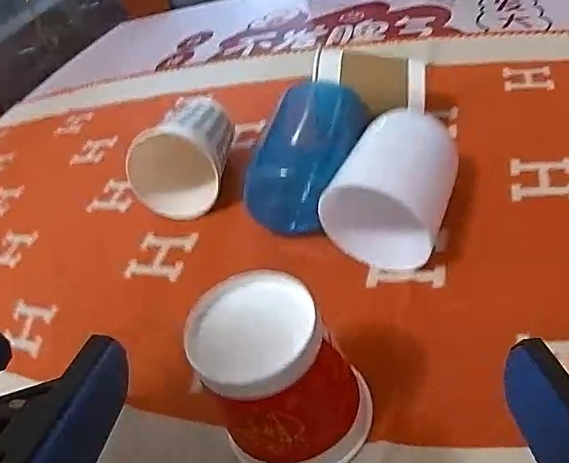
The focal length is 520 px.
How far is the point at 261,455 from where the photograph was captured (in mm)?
213

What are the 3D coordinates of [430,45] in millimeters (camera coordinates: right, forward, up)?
(156, 515, 200)

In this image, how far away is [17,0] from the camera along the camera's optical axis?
1106 mm

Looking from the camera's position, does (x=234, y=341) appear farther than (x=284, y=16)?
No

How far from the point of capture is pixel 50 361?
0.317 m

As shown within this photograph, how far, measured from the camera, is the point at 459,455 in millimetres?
207

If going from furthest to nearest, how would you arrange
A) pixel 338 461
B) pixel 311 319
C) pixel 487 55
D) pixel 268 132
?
pixel 487 55 → pixel 268 132 → pixel 338 461 → pixel 311 319

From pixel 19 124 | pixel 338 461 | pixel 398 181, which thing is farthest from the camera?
pixel 19 124

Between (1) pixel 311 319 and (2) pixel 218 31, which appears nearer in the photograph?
(1) pixel 311 319

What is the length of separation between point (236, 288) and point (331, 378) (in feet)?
0.178

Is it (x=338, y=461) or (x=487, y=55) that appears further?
(x=487, y=55)

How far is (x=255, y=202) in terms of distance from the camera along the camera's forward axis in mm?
331

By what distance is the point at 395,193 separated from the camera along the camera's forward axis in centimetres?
26.5

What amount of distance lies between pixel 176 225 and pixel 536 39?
16.29 inches

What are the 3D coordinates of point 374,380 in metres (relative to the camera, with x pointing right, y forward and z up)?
(0.045, 0.250, -0.075)

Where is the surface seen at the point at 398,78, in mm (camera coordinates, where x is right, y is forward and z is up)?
(85, 370, 115)

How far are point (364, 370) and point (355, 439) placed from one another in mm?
44

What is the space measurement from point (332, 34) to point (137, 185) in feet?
1.154

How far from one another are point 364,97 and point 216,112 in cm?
12.4

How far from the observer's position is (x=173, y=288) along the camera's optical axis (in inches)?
13.38

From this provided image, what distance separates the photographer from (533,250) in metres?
0.280

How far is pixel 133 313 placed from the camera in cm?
33.2

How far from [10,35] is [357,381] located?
4.569 feet
